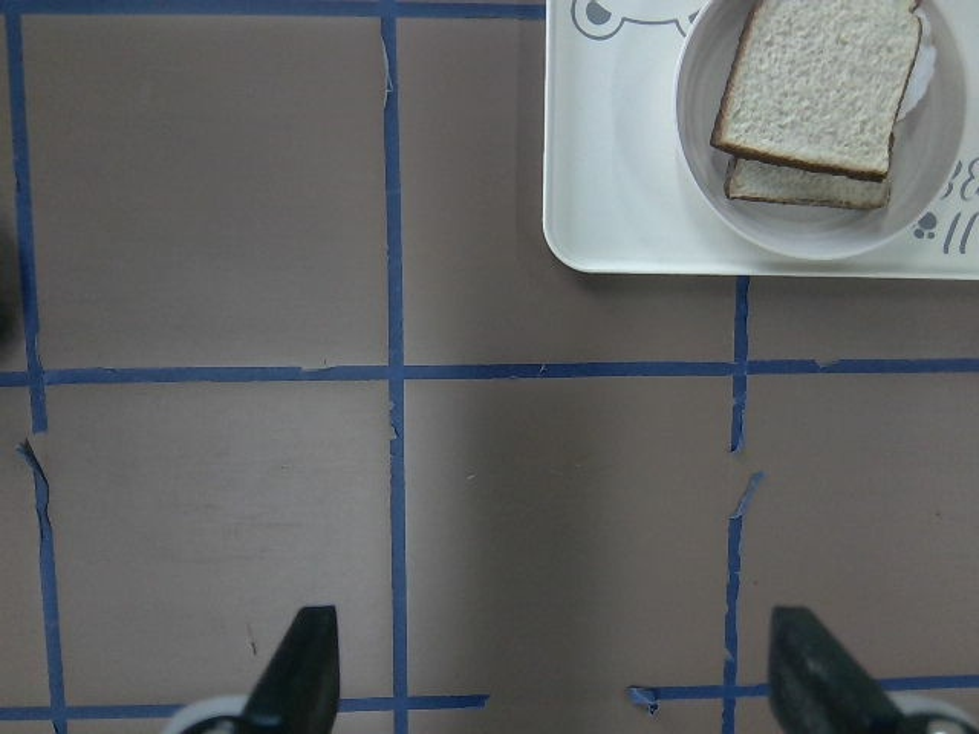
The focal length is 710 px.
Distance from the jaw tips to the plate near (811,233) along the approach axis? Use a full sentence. The gripper's remaining advance to be level with the plate near (811,233) is 34.6 centimeters.
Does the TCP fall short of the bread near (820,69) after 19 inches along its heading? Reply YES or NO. NO
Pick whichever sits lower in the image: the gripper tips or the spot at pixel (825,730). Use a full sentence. In the image, the spot at pixel (825,730) appears lower than the gripper tips.
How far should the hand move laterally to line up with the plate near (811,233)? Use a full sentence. Centering the tool tip on the plate near (811,233) calls for a sideways translation of 20.4 centimeters right.
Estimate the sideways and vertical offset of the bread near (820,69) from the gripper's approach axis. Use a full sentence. The in-plane displacement from the gripper axis to the bread near (820,69) amounts to 19.0 centimeters right and 21.2 centimeters up.
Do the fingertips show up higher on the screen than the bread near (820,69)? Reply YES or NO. NO.
